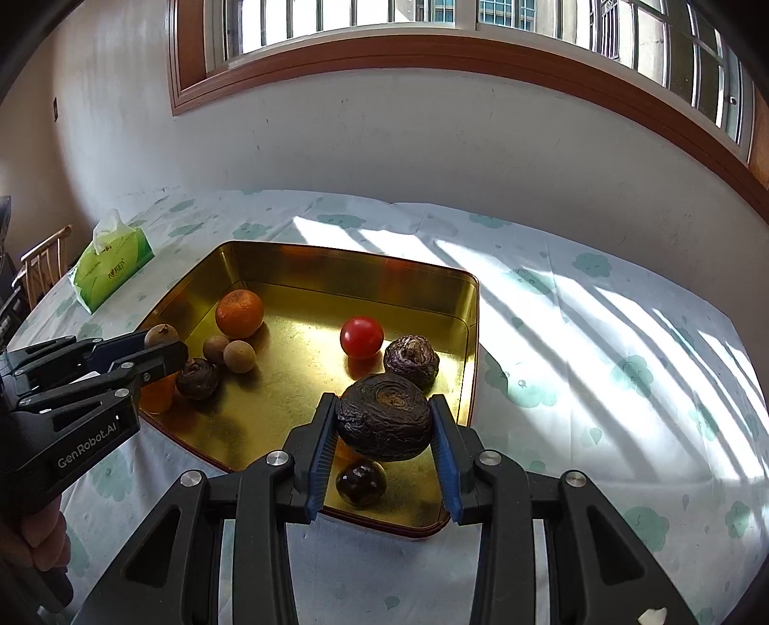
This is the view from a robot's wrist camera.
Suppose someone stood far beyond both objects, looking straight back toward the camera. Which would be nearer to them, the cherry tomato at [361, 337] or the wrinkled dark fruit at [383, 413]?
the cherry tomato
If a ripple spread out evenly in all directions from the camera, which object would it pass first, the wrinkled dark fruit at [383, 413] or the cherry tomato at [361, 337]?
the wrinkled dark fruit
